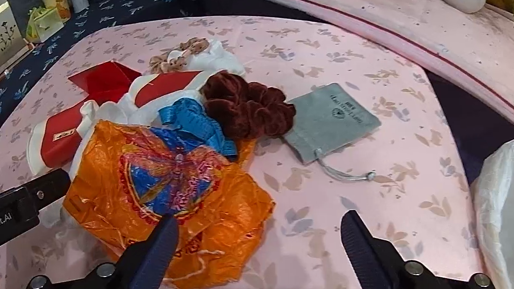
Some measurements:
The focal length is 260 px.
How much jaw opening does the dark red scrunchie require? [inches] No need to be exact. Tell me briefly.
Maybe 3 in.
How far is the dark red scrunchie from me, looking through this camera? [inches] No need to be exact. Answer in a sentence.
That's 8 in.
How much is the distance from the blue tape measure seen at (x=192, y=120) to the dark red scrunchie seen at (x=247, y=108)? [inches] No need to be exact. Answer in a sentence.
The distance is about 2 in.
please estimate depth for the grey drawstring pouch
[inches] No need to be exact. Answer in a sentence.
It's roughly 10 in from the lens.
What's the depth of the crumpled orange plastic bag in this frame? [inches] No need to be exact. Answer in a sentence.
The crumpled orange plastic bag sits about 6 in away.
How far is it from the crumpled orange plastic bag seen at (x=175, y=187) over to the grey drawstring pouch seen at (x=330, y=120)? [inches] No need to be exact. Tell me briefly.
Around 6 in, point to point.
